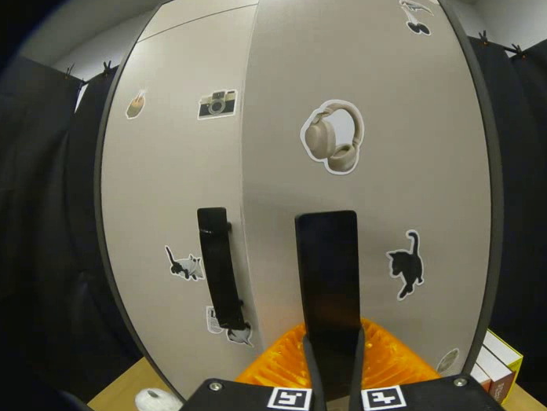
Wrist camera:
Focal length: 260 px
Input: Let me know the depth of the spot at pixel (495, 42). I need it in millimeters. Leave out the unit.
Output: 234
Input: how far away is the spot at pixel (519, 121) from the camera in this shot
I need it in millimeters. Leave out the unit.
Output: 237
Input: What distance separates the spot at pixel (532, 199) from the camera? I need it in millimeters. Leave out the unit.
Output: 236
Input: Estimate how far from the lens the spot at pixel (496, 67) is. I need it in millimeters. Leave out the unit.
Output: 241
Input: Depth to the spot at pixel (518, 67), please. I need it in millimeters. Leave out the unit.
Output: 227
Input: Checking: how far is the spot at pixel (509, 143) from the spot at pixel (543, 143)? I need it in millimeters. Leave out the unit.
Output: 78
